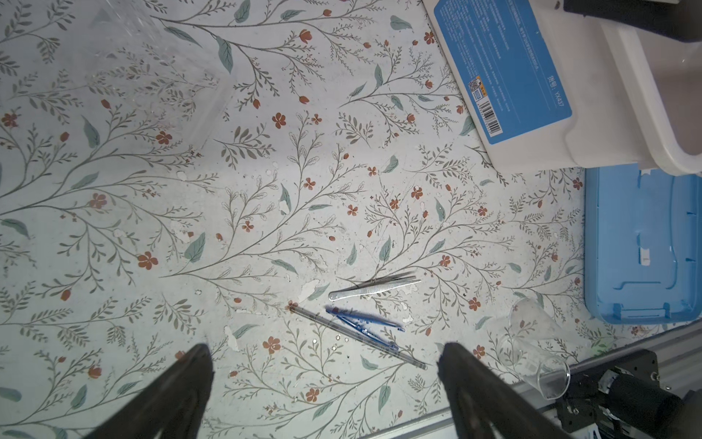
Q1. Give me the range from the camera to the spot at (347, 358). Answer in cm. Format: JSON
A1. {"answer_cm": 30.8}

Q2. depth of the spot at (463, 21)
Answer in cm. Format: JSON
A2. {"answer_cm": 29.6}

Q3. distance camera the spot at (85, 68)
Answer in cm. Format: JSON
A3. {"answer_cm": 25.8}

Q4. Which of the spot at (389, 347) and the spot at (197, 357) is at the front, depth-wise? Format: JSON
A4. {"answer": "spot at (197, 357)"}

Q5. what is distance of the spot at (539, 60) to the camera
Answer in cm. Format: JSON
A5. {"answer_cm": 24.4}

